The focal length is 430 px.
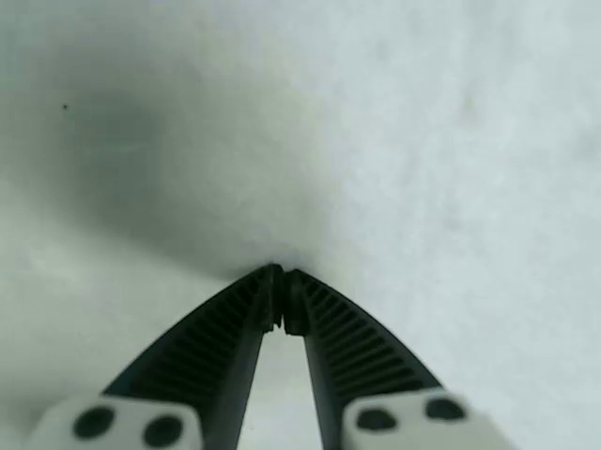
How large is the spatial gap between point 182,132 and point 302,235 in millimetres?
51

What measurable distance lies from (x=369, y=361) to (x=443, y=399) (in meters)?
0.019

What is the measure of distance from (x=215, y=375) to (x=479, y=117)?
3.92 inches

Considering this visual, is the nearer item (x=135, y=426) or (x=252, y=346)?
(x=135, y=426)

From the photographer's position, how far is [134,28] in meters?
0.112

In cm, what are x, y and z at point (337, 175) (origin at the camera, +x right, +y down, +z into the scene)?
(1.3, -1.4, 13.3)

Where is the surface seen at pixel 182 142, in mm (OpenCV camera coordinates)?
(-34, -23, 126)

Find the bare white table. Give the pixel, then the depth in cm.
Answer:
(423,141), 12.6 cm

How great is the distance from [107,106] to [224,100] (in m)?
0.033

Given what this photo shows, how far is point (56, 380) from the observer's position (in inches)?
7.03

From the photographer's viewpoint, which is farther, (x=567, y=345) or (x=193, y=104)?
(x=567, y=345)

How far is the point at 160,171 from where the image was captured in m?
0.129

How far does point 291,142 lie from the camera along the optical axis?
0.127 m

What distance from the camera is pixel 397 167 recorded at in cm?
13.1

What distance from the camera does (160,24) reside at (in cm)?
11.1

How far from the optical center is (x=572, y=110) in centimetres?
12.2

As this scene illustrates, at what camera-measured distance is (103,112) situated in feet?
0.400

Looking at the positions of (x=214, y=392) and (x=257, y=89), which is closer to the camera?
(x=214, y=392)
